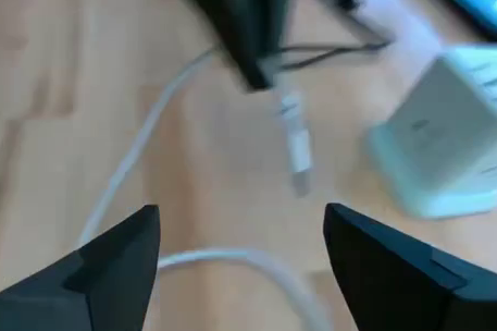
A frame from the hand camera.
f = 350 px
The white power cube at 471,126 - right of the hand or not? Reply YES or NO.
YES
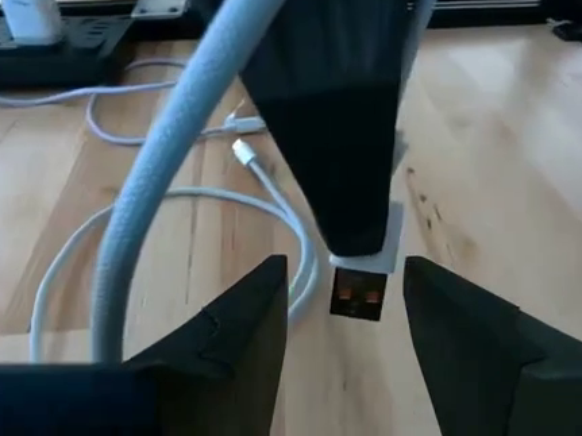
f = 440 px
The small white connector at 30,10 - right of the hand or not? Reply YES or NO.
NO
